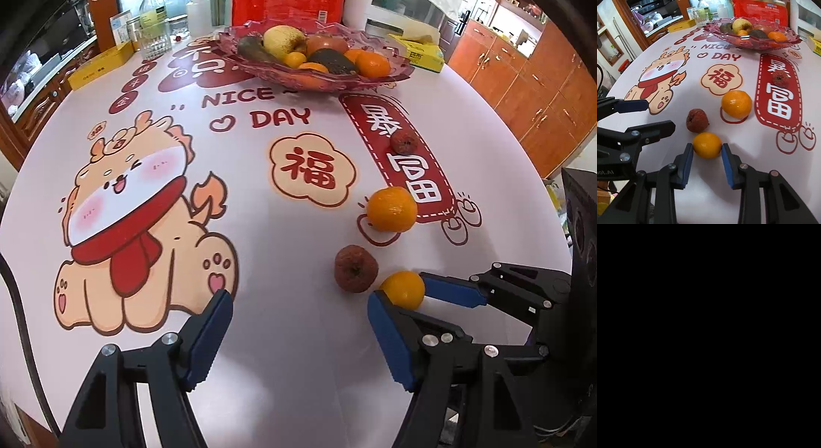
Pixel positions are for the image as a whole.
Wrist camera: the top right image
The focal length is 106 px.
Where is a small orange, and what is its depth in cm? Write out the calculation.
Location: (707, 145)
Endpoints: (692, 144), (721, 146)
Size in the image = √((721 - 692)² + (146 - 144)²) = 29 px
Real size ≈ 3.3 cm
Distance from the camera = focal length · real size / size in the image = 106 · 3.3 / 29 = 12.1 cm
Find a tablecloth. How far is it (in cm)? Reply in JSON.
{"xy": [767, 155], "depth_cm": 11.5}
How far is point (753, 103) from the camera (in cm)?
15.2
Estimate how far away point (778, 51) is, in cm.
20.3
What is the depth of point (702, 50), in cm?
26.2
